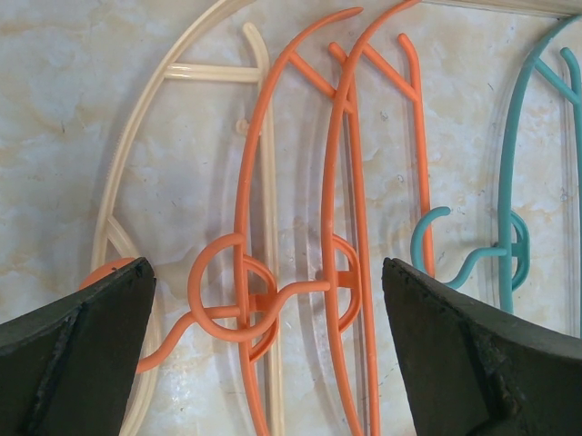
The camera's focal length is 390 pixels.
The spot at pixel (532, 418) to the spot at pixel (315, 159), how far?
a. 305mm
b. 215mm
b. 215mm
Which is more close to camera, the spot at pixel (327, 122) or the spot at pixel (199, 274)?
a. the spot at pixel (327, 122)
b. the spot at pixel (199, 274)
b. the spot at pixel (199, 274)
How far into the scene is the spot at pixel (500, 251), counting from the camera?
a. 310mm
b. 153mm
a. 310mm
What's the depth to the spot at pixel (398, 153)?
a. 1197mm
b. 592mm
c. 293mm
c. 293mm
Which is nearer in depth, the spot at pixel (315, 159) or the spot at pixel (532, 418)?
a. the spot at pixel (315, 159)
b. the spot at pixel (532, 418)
b. the spot at pixel (532, 418)
